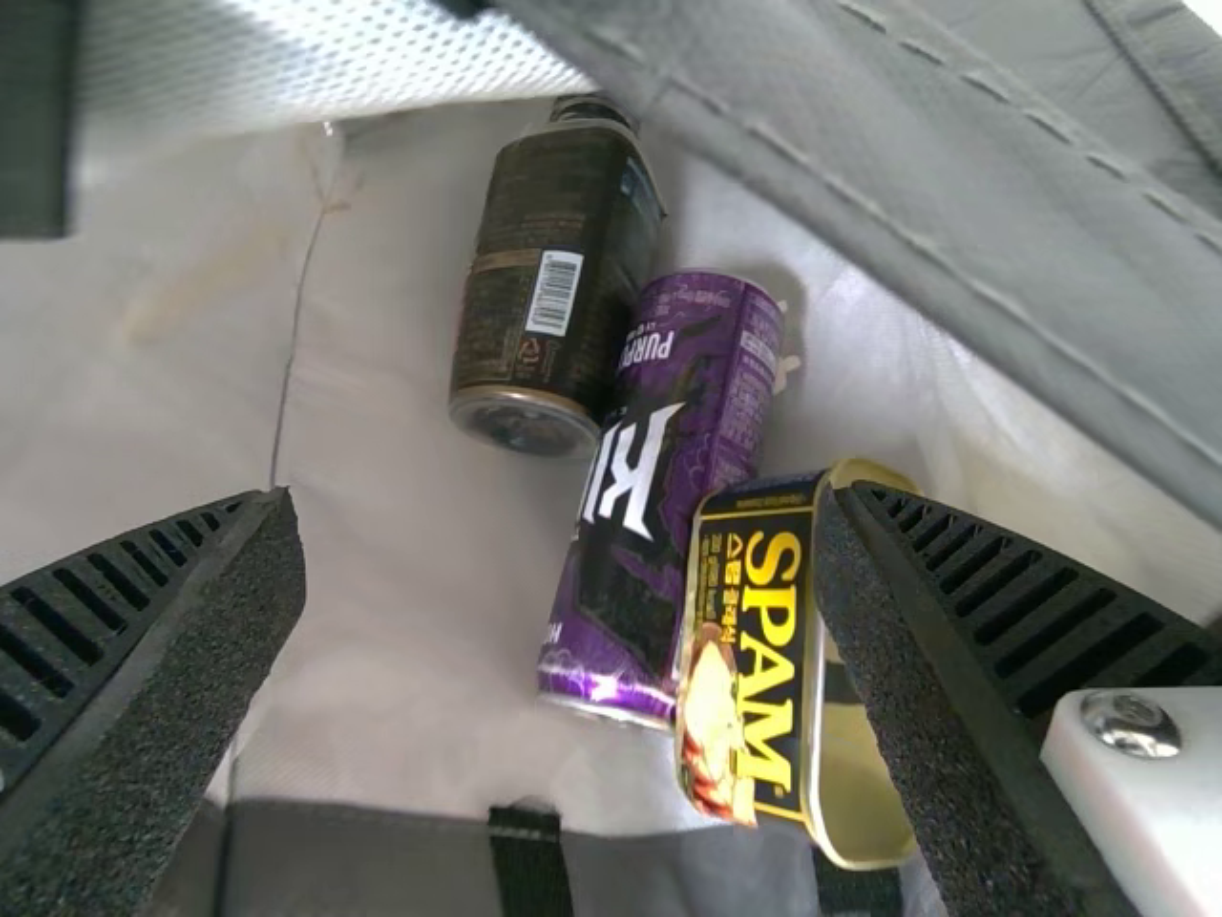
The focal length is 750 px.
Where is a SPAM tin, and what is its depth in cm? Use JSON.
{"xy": [764, 661], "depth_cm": 20.7}
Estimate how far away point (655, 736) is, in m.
0.253
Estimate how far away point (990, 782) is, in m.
0.063
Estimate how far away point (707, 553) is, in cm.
23.0
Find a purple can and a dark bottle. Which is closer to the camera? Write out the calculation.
Purple can: at (669, 490), depth ~ 23.6 cm
Dark bottle: at (560, 277), depth ~ 27.8 cm
Compare the depths: 23.6 < 27.8
Closer: purple can
